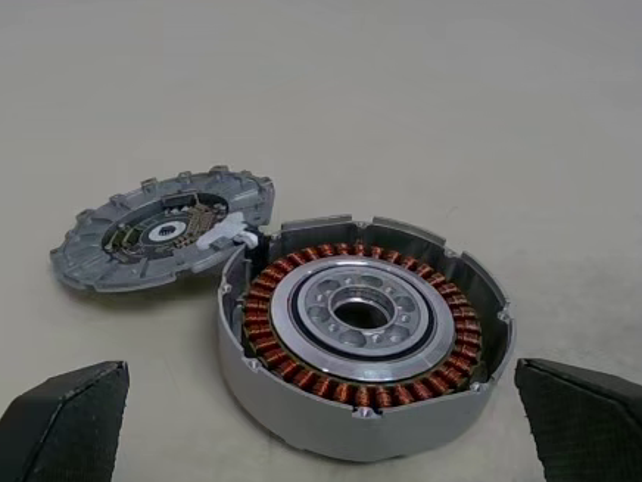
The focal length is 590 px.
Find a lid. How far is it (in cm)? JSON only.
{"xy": [167, 229], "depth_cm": 23.4}
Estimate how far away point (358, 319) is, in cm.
20.1
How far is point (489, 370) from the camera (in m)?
0.18
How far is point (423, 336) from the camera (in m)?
0.18
